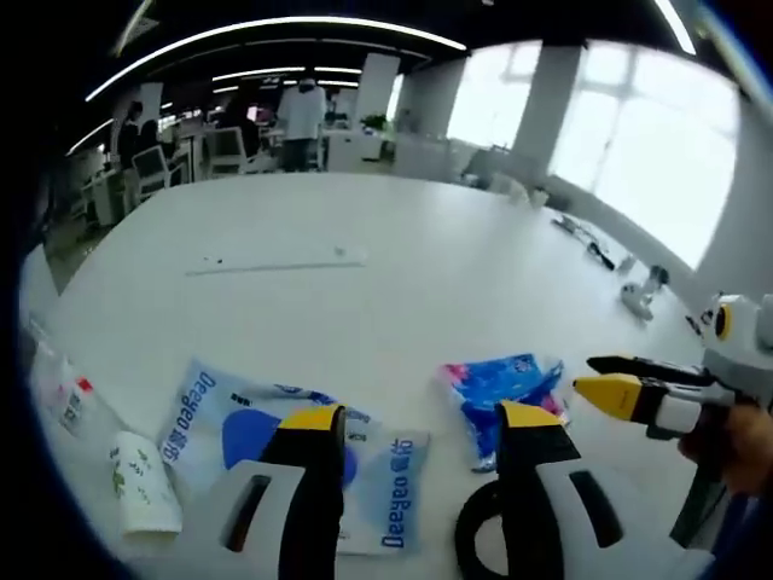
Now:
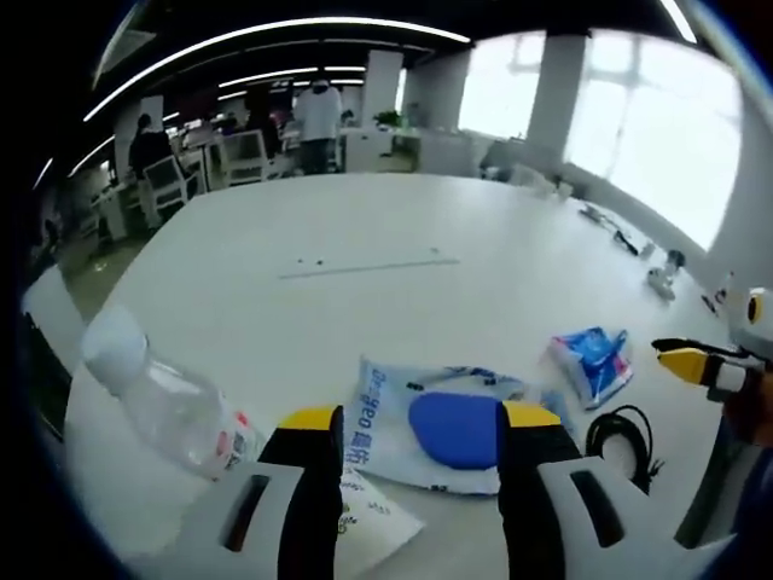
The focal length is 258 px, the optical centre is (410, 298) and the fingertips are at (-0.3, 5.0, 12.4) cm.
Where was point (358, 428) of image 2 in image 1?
[176, 426]
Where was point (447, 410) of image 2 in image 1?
[260, 430]
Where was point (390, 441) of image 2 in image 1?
[202, 448]
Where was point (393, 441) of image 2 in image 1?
[204, 448]
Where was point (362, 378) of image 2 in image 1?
[187, 379]
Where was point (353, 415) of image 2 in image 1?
[173, 413]
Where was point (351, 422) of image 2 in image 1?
[171, 420]
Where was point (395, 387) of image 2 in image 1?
[218, 395]
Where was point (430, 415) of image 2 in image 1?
[241, 431]
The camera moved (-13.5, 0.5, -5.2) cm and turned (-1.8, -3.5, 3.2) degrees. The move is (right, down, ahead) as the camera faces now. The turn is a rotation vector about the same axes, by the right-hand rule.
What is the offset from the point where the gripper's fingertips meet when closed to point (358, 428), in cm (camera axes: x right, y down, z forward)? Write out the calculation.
Same point in image 1: (176, 426)
Lens distortion: too large to triangulate
Estimated depth ≈ 18.8 cm
Right of the camera ≈ -4.3 cm
Down from the camera ≈ 10.6 cm
Offset = (right, down, depth) - fingertips = (-4.3, 10.6, 18.8) - (-0.3, 5.0, 12.4) = (-4.0, 5.6, 6.4) cm
Between the fingers? no
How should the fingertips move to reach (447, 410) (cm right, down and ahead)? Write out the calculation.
Same point in image 1: (260, 430)
Lens distortion: too large to triangulate
Estimated depth ≈ 21.6 cm
Right of the camera ≈ 3.3 cm
Down from the camera ≈ 10.1 cm
Offset = (right, down, depth) - fingertips = (3.3, 10.1, 21.6) - (-0.3, 5.0, 12.4) = (3.6, 5.1, 9.2) cm
Between the fingers? no
